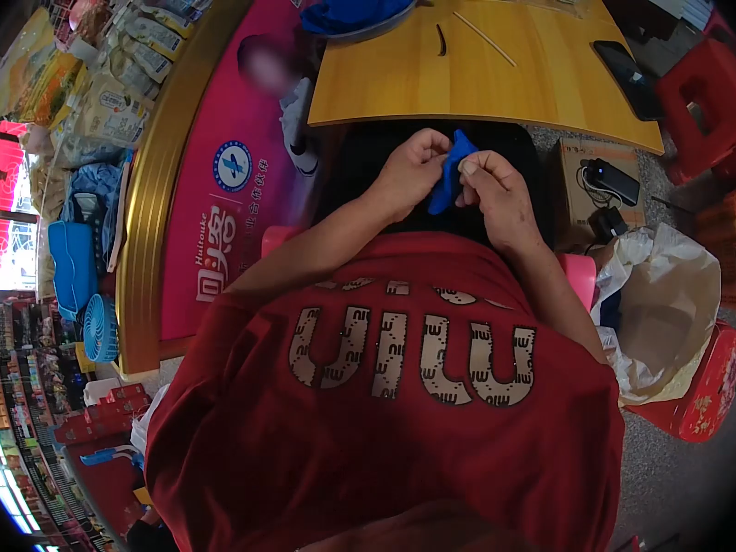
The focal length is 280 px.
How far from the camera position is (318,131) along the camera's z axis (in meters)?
0.617

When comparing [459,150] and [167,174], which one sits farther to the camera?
[167,174]

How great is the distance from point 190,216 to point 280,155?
9.59 inches

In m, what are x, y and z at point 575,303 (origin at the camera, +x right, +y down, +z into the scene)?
(0.212, 0.031, 0.232)

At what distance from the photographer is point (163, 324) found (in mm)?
341

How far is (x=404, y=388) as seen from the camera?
0.160m

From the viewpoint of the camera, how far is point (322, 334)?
172 millimetres

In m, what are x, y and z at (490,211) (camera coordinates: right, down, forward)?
(0.113, -0.058, 0.238)

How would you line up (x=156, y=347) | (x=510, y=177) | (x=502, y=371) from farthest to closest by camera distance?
(x=156, y=347) > (x=510, y=177) > (x=502, y=371)

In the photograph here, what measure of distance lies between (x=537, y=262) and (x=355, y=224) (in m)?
0.182

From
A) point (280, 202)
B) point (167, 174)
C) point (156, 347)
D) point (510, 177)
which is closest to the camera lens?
point (510, 177)

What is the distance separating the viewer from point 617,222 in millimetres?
482

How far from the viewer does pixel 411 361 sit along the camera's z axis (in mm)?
164

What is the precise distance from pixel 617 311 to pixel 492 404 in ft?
2.537

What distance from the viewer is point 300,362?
0.534ft

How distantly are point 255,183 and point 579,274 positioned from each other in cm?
54.2

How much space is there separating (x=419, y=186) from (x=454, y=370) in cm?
18.0

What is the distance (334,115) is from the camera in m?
0.393

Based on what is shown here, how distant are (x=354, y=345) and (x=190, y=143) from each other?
0.384 m

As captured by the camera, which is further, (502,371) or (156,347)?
(156,347)

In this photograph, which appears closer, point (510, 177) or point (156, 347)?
point (510, 177)

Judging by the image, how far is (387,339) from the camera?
0.559 ft

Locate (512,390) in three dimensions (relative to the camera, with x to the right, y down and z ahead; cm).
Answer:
(8.7, 7.0, 14.5)
